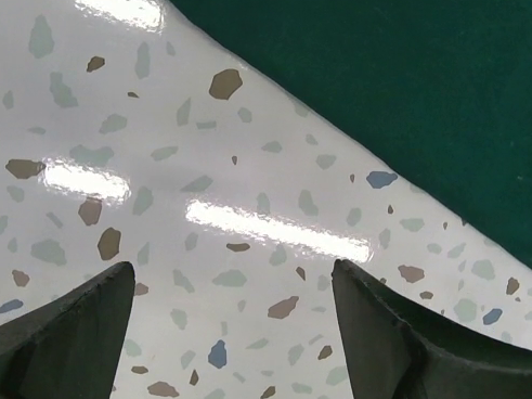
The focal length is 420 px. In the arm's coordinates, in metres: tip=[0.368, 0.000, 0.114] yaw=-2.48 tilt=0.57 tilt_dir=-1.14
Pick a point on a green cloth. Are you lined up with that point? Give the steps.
Green cloth: at (443, 46)
Spot straight below the gripper: (215, 189)
Gap right in the picture ~ 0.130 m
Gap up in the picture ~ 0.080 m
Picture right, in the arm's axes = (cos(yaw), sin(yaw)) = (cos(-2.48), sin(-2.48)) = (-0.789, -0.614)
Picture up, in the arm's axes = (-sin(yaw), cos(yaw)) = (0.614, -0.789)
Move = gap right * picture right + gap up * picture up = 0.130 * (-0.789, -0.614) + 0.080 * (0.614, -0.789) = (-0.053, -0.143) m
New position = tip + move = (0.368, 0.000) + (-0.053, -0.143) = (0.315, -0.143) m
Distance to move = sqrt((-0.053)**2 + (-0.143)**2) = 0.153 m
Lined up (within 0.02 m)? 0.153 >= 0.02, so no
